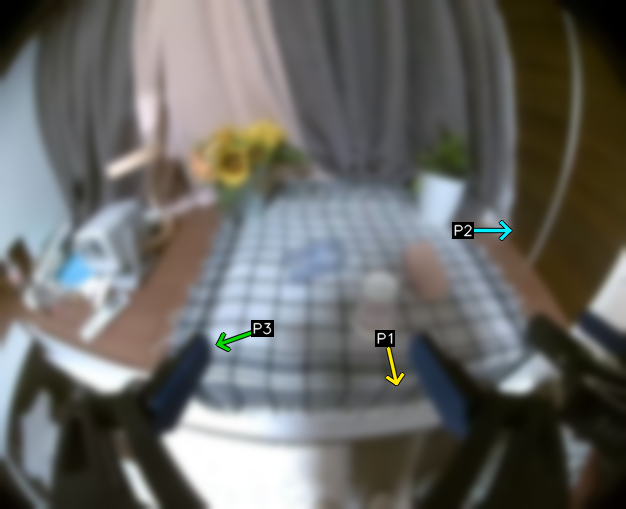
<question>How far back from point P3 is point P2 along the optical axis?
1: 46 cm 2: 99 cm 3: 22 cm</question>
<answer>3</answer>
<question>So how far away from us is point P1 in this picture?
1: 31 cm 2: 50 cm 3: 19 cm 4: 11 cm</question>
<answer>1</answer>
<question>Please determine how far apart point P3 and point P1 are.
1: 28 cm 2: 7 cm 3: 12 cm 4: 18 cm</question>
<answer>1</answer>
